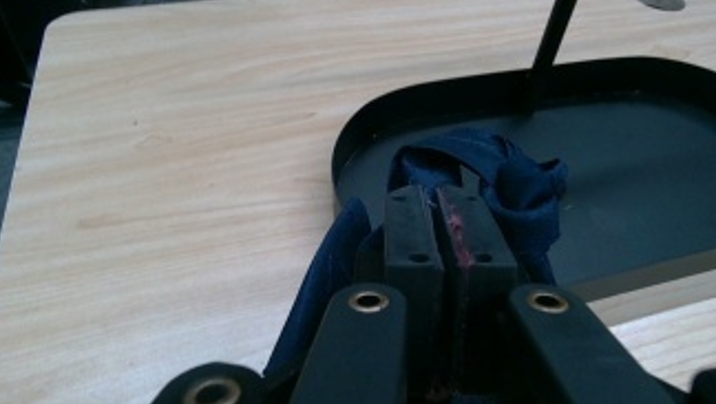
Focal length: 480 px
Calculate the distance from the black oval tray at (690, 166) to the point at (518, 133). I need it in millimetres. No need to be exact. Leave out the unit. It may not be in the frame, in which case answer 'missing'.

112

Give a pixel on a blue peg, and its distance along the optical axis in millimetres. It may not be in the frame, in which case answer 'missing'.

missing

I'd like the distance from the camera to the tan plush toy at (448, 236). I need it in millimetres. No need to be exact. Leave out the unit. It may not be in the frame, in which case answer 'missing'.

missing

